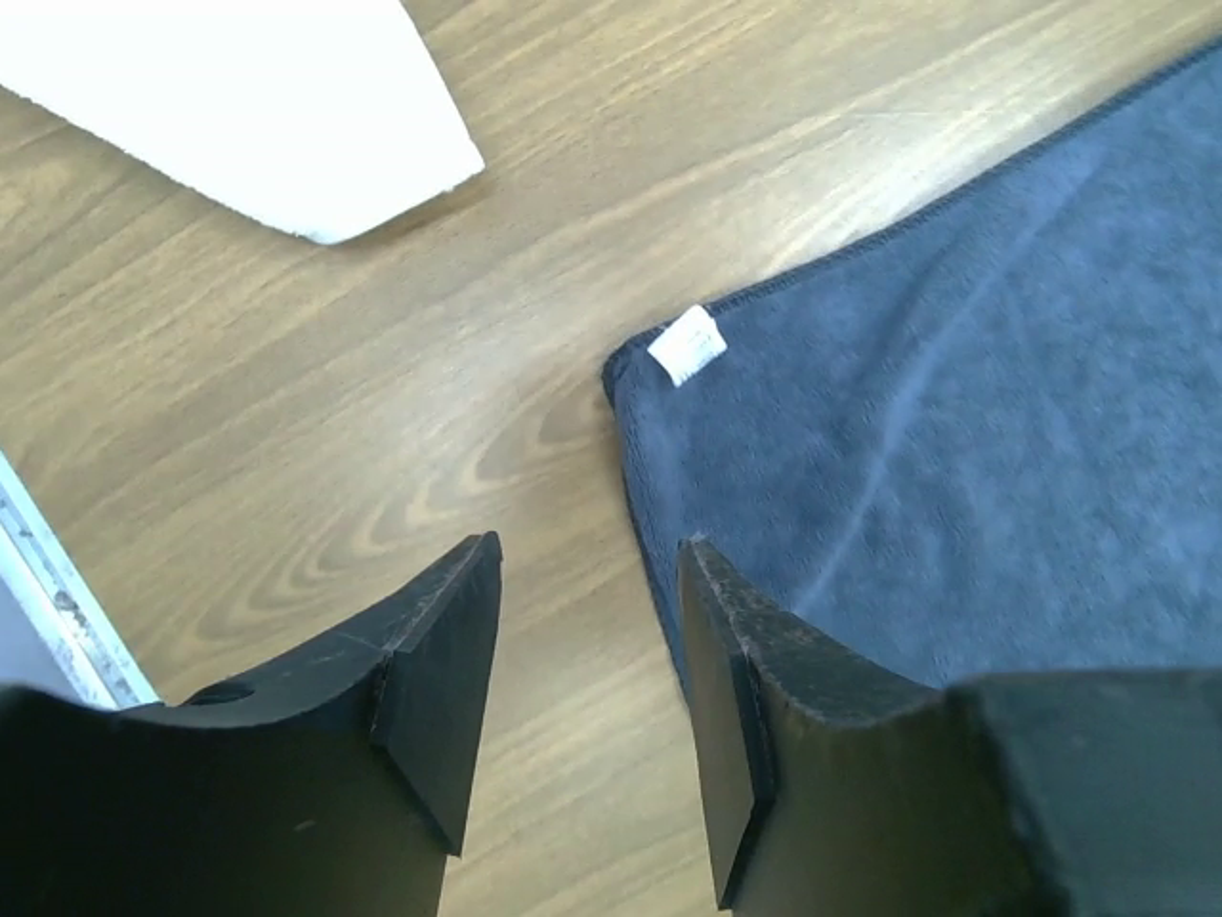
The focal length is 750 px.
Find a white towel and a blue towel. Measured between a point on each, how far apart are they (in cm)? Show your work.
White towel: pixel (308, 113), depth ≈ 22.4 cm
Blue towel: pixel (948, 440), depth ≈ 27.8 cm
Difference across the image ≈ 23.7 cm
Depth difference = 27.8 - 22.4 = 5.4 cm
Total distance = √(difference across the image² + depth difference²) = √(23.7² + 5.4²) = 24.3 cm
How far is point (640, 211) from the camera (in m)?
0.268
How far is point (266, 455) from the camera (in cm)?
26.6
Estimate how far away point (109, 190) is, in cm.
25.6
